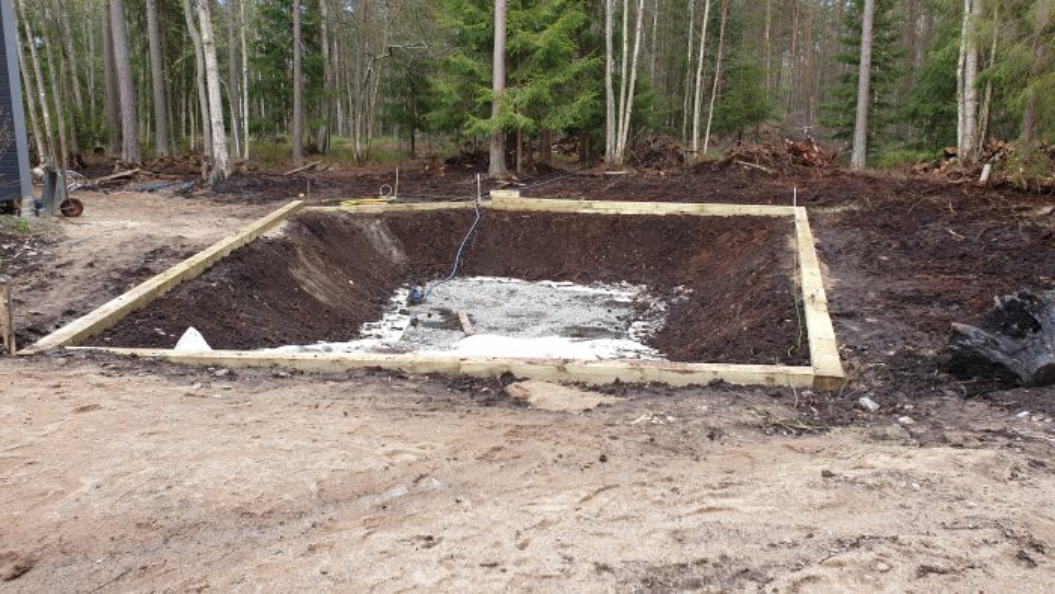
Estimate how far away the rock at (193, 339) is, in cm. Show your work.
Endpoints: (173, 349), (212, 349)
Actual size ≈ 34.3 cm
Apparent size = 212 - 173 = 39 px
Focal length ≈ 720 px
Depth = focal length · actual size / apparent size = 720 · 34.3 / 39 = 633.2 cm
